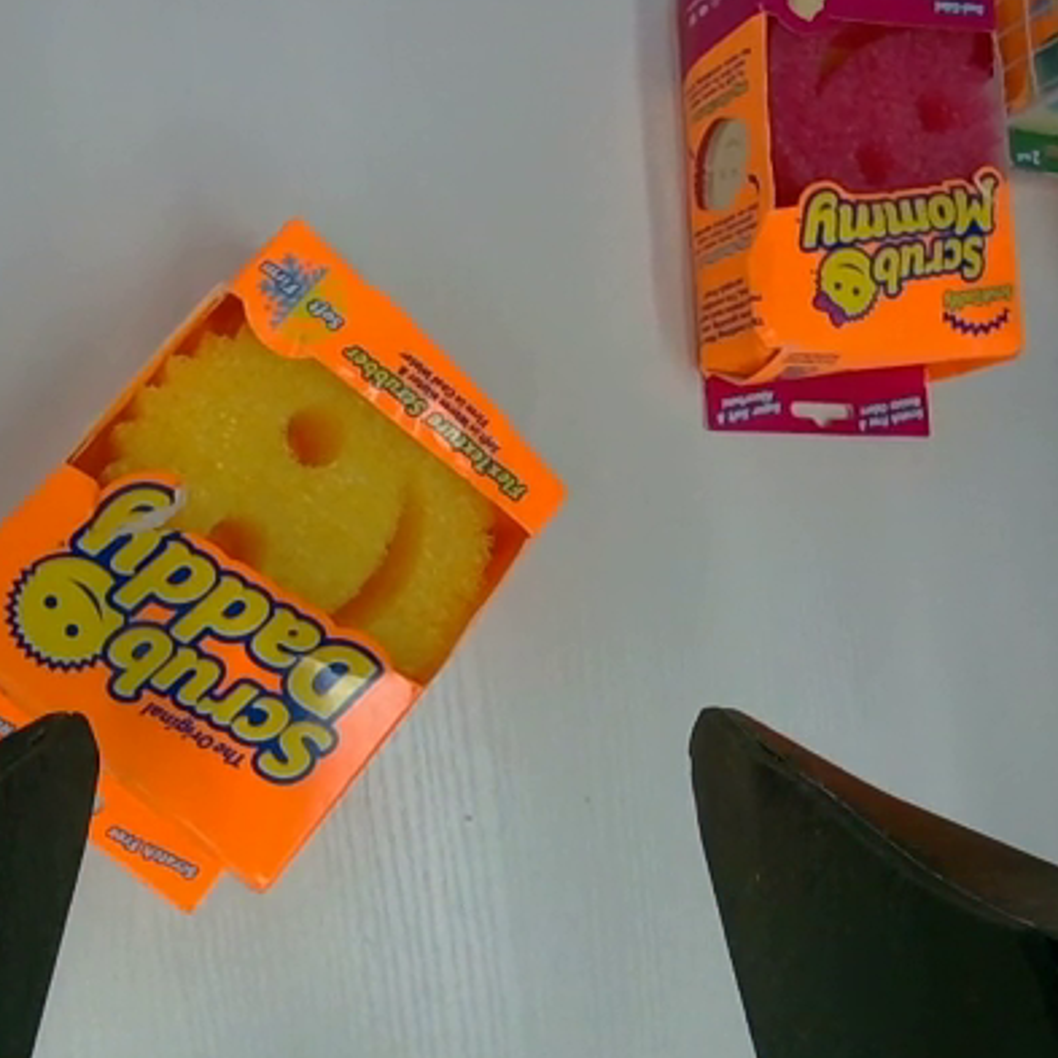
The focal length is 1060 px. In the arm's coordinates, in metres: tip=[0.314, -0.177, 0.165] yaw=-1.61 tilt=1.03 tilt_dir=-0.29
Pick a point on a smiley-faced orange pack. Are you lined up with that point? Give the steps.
Smiley-faced orange pack: at (246, 574)
Going straight down, the gripper lands at: (222, 732)
Offset right in the picture ≈ 0.005 m
Offset up in the picture ≈ 0.037 m
Picture right, in the arm's axes = (cos(yaw), sin(yaw)) = (cos(-1.61), sin(-1.61)) = (-0.039, -0.999)
Picture up, in the arm's axes = (-sin(yaw), cos(yaw)) = (0.999, -0.039)
Move = offset right × picture right + offset up × picture up = 0.005 × (-0.039, -0.999) + 0.037 × (0.999, -0.039) = (0.037, -0.006) m
Target = tip + move = (0.314, -0.177) + (0.037, -0.006) = (0.351, -0.183) m
Distance to move = √(0.037² + (-0.006)²) = 0.037 m
Lined up (within 0.02 m)? 0.037 ≥ 0.02, so no
